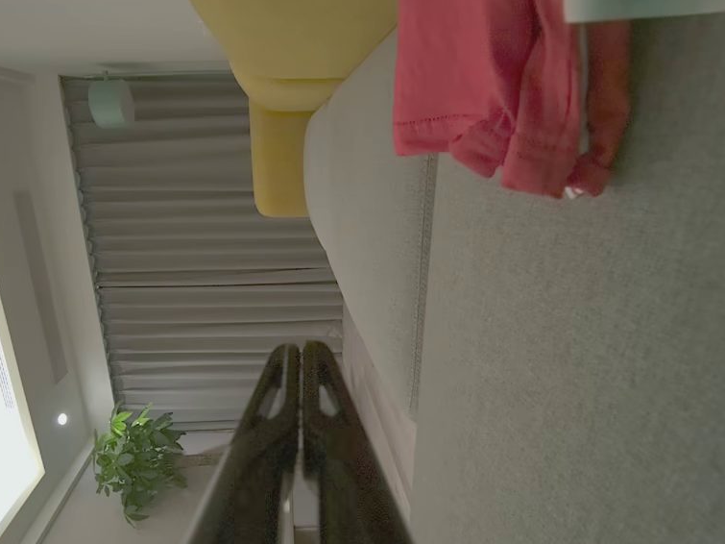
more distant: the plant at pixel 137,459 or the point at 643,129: the plant at pixel 137,459
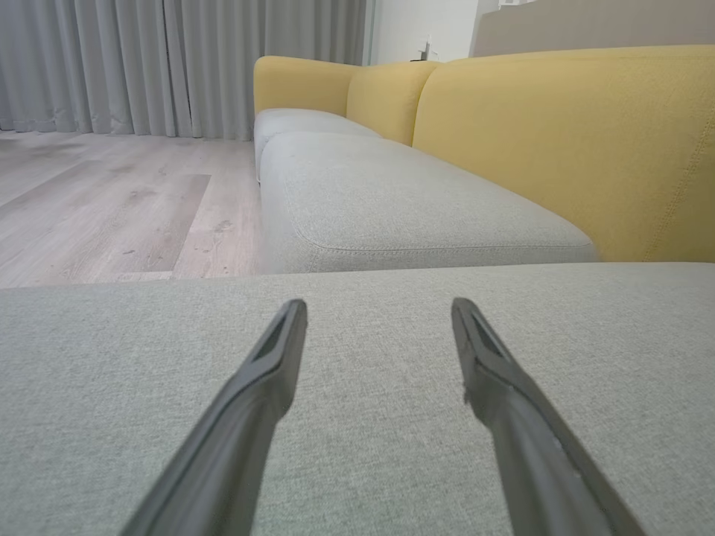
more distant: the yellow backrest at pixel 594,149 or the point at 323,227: the yellow backrest at pixel 594,149
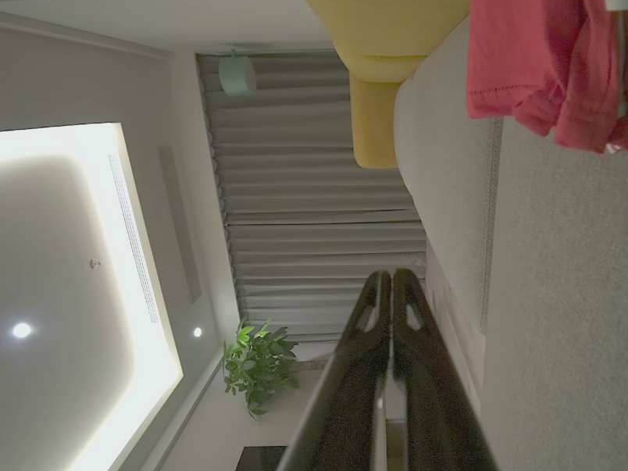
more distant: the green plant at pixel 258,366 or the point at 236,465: the green plant at pixel 258,366
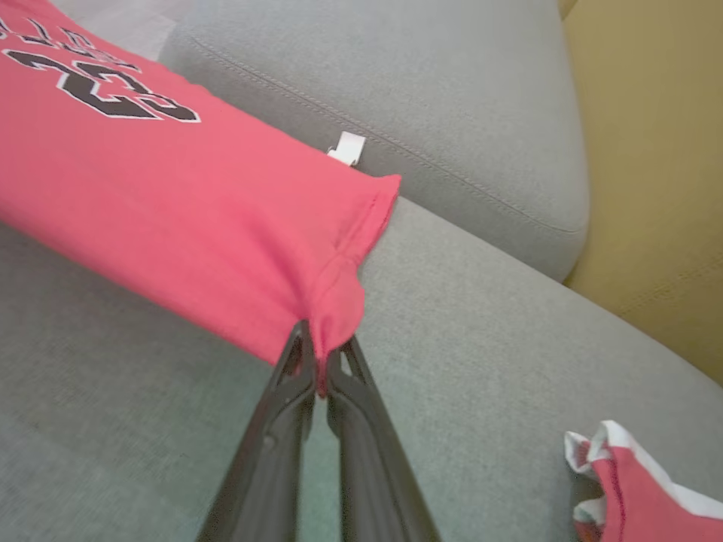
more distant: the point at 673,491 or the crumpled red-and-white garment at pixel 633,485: the point at 673,491
